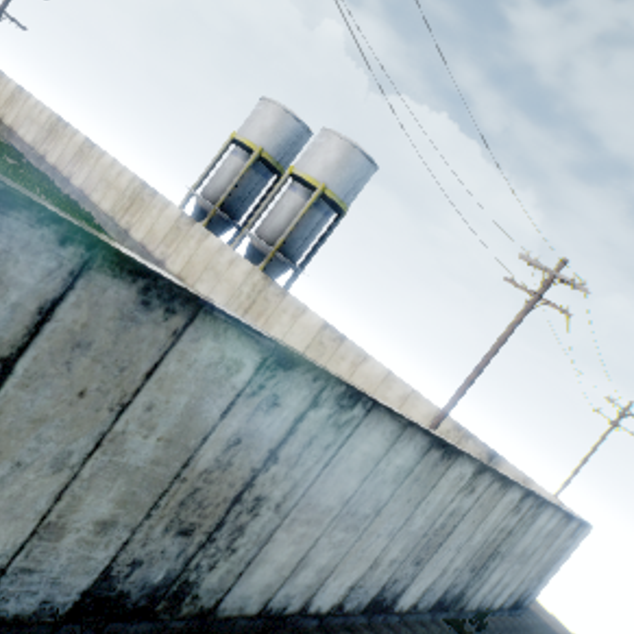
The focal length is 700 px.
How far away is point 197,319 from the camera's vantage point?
5555 millimetres

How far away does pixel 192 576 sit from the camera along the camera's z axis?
25.9 ft

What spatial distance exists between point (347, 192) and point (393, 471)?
32.3 meters

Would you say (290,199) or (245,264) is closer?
(245,264)

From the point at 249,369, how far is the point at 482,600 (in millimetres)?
14977

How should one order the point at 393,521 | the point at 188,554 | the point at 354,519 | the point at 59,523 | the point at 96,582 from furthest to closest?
the point at 393,521, the point at 354,519, the point at 188,554, the point at 96,582, the point at 59,523

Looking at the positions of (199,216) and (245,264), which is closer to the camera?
(245,264)

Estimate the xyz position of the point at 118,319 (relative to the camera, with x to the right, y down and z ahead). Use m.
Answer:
(-1.47, 0.01, 4.94)

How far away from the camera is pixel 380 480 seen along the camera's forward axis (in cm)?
1009

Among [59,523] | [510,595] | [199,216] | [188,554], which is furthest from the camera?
[199,216]

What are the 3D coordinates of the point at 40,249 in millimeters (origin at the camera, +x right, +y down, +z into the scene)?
(-1746, -428, 4134)

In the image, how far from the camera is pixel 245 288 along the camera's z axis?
32.8m

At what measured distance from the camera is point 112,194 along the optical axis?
128ft

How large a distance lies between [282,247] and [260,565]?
32856 mm

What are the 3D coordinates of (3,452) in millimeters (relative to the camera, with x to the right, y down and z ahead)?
(-2299, 983, 4847)

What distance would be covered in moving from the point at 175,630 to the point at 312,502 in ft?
7.29

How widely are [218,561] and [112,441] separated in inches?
121

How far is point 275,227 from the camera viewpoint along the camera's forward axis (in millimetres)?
40955

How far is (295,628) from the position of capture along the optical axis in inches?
449

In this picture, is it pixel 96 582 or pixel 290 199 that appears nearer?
pixel 96 582

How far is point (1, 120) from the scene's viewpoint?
4694 cm

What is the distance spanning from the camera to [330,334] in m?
30.1

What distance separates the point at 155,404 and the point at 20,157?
41.8m
